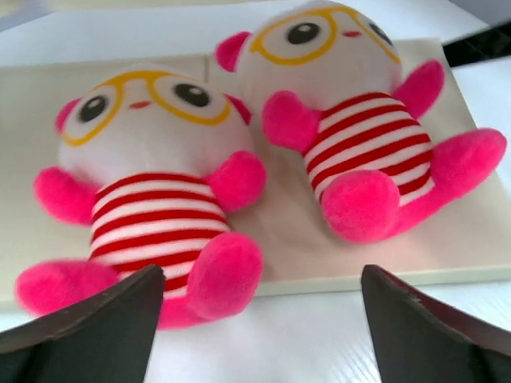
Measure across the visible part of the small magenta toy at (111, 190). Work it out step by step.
Actual span: about 12.2 cm
Edge pixels: (35, 182), (245, 206)
Apparent span = sqrt((245 - 35)^2 + (206 - 182)^2) = 211 px
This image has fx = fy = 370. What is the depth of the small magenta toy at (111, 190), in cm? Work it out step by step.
Depth = focal length * actual span / apparent span = 370 * 12.2 / 211 = 21.4 cm
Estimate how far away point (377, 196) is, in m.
0.195
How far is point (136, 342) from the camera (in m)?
0.120
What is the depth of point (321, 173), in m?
0.232
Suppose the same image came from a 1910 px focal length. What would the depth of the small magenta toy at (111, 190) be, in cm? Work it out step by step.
Depth = focal length * actual span / apparent span = 1910 * 12.2 / 211 = 110.4 cm
